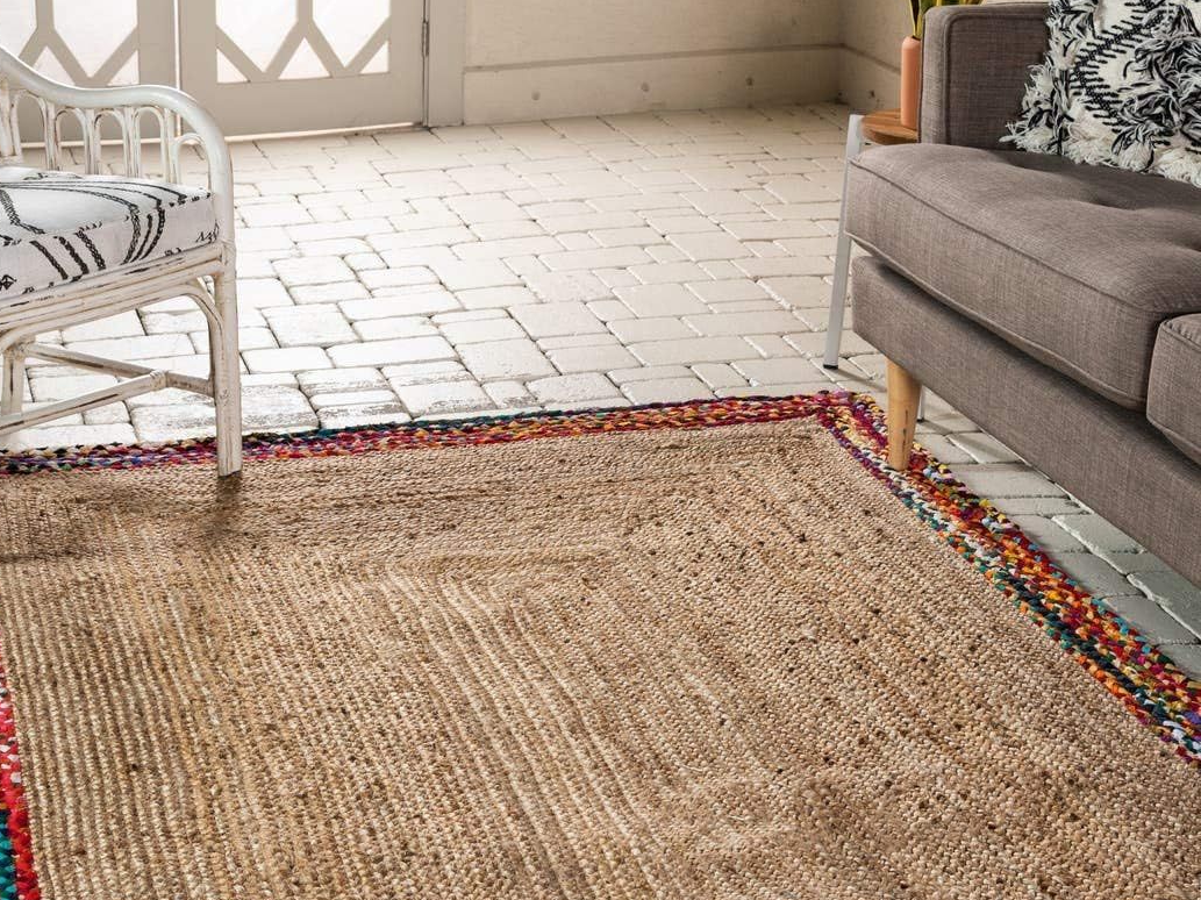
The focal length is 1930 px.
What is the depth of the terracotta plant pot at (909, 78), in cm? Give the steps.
Edges: (911, 36), (909, 129)
Physical size ≈ 19.4 cm
Size in the image = sqrt((911 - 909)^2 + (129 - 36)^2) = 93 px
Distance = focal length * physical size / size in the image = 1930 * 19.4 / 93 = 402.6 cm
